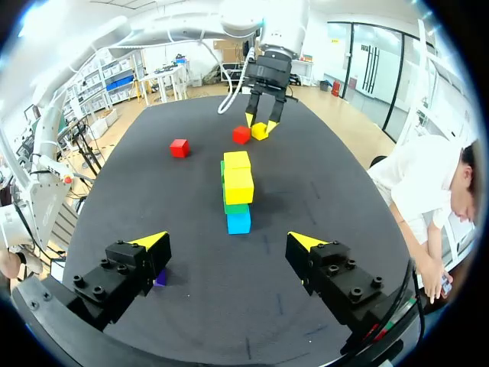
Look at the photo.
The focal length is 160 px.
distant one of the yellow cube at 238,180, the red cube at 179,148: the red cube
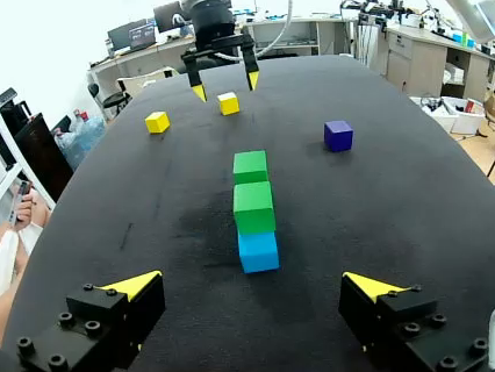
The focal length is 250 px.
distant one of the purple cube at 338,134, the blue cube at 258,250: the purple cube
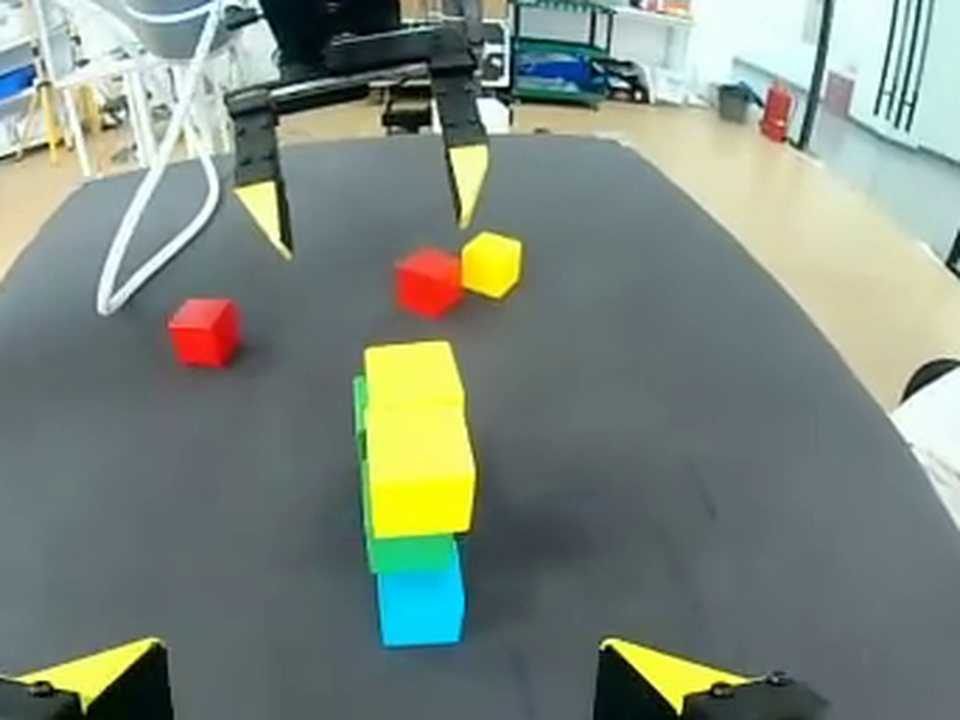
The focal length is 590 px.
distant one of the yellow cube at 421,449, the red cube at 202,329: the red cube
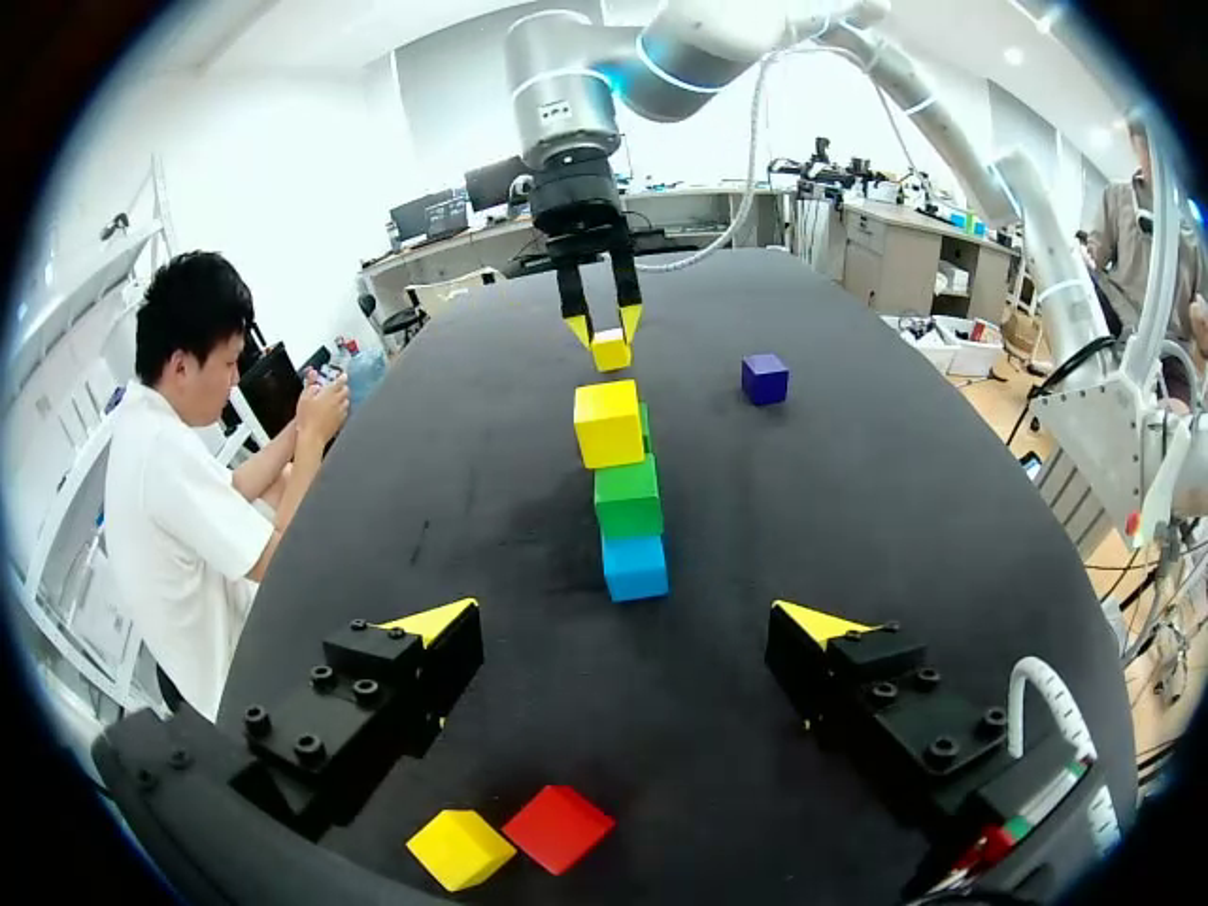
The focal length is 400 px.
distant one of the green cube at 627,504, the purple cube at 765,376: the purple cube
